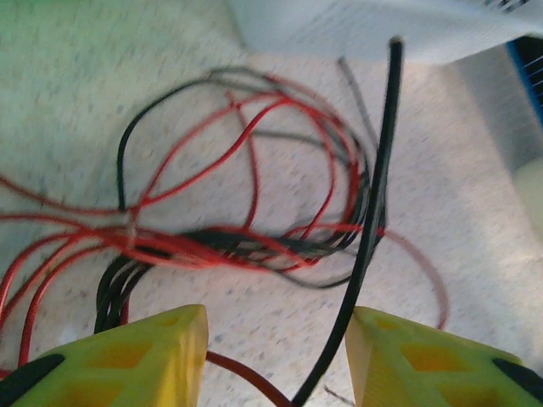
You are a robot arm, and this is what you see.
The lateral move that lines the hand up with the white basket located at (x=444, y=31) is 132 millimetres to the right.
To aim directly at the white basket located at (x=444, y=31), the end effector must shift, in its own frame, up.
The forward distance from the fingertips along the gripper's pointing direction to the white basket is 229 millimetres.
